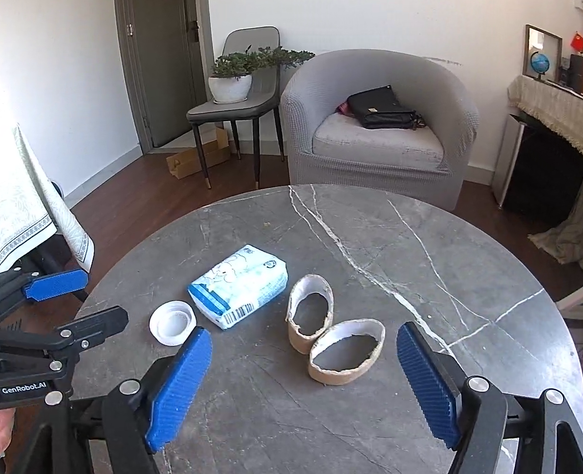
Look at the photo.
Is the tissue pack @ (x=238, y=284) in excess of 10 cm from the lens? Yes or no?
Yes.
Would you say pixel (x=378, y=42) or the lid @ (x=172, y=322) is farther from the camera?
Pixel (x=378, y=42).
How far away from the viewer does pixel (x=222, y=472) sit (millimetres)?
132 mm.
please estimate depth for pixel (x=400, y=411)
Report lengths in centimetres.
15.6 cm.
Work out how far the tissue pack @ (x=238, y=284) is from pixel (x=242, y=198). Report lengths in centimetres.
18.0 cm.
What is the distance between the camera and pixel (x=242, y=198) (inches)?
15.0 in.
